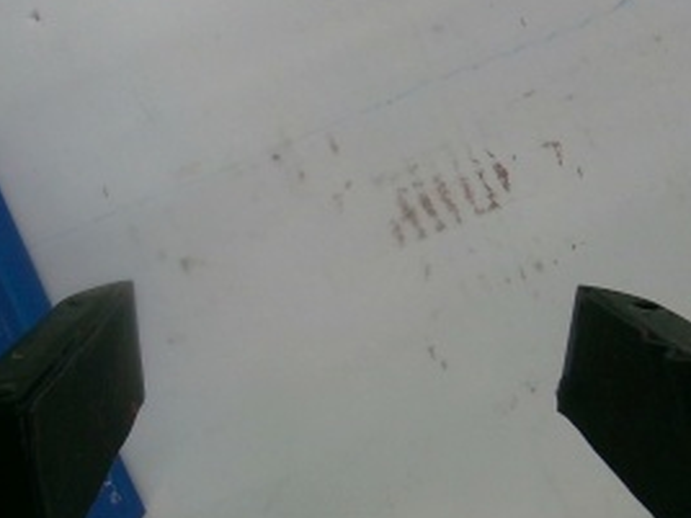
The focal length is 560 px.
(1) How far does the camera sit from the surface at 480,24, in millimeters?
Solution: About 319 mm.
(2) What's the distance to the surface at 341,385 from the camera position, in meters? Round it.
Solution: I'd estimate 0.31 m.
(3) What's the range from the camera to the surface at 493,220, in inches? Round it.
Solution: About 13 in from the camera.
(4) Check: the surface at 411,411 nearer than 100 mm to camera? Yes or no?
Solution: no
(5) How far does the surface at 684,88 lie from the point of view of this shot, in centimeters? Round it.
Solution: It's roughly 33 cm from the lens.
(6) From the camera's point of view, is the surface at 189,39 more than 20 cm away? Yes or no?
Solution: yes
